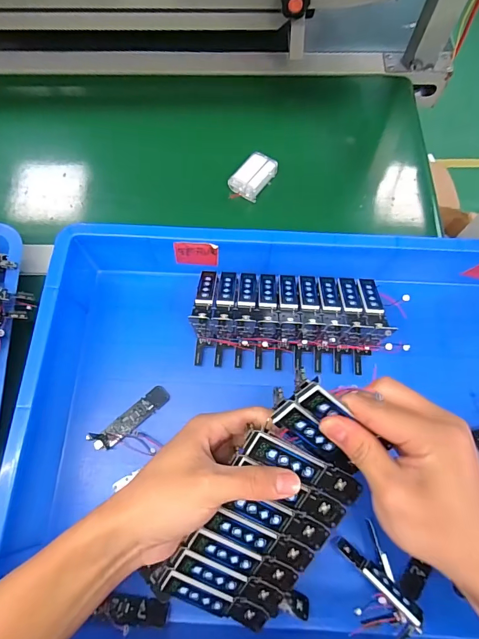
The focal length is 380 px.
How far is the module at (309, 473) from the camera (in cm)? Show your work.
Endpoints: (246, 440), (359, 494)
Actual size ≈ 8.4 cm
Size in the image = √((359 − 246)² + (494 − 440)²) = 125 px
Depth = focal length × actual size / size in the image = 380 × 8.4 / 125 = 25.5 cm
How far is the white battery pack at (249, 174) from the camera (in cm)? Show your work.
Endpoints: (266, 155), (232, 198)
Actual size ≈ 6.9 cm
Size in the image = √((266 − 232)² + (198 − 155)²) = 55 px
Depth = focal length × actual size / size in the image = 380 × 6.9 / 55 = 47.7 cm
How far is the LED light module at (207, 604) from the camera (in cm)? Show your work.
Endpoints: (166, 581), (265, 624)
Actual size ≈ 7.7 cm
Size in the image = √((265 − 166)² + (624 − 581)²) = 108 px
Depth = focal length × actual size / size in the image = 380 × 7.7 / 108 = 27.1 cm
